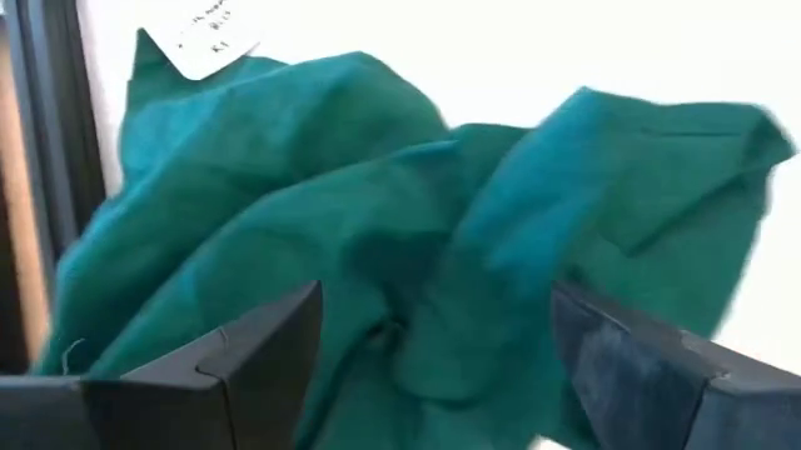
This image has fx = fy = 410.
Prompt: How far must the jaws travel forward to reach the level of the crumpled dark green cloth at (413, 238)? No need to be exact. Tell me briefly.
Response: Estimated 3cm.

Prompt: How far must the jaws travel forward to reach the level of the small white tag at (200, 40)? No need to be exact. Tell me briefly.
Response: Estimated 13cm.

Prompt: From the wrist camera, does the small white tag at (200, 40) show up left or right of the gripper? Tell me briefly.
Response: Left!

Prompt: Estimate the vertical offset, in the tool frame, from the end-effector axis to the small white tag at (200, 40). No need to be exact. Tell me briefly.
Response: Around 8cm up, I think.

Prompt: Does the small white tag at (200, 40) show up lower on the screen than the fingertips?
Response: No.

